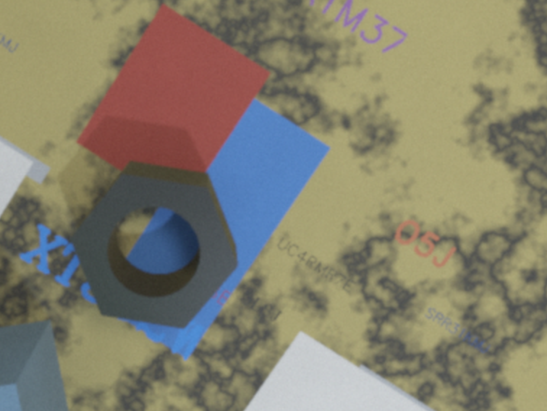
Q1. distance from camera to the spot at pixel [227, 155]?
A1. 23.5 cm

Q2. Estimate the camera's range to the nut @ [142, 287].
A2. 22.7 cm

Q3. I need the actual distance from the spot at pixel [206, 349] to the nut @ [142, 287], not the on-screen one.
A3. 3.2 cm

Q4. camera to the spot at pixel [233, 162] distance pls
A4. 23.6 cm

Q5. Would you say the spot at pixel [326, 13] lies more than 10 cm from where the camera is? Answer yes or no.
A5. yes

Q6. Give me the depth of the spot at pixel [34, 248].
A6. 23.7 cm

Q7. distance from camera to the spot at pixel [206, 349]?
A7. 24.7 cm

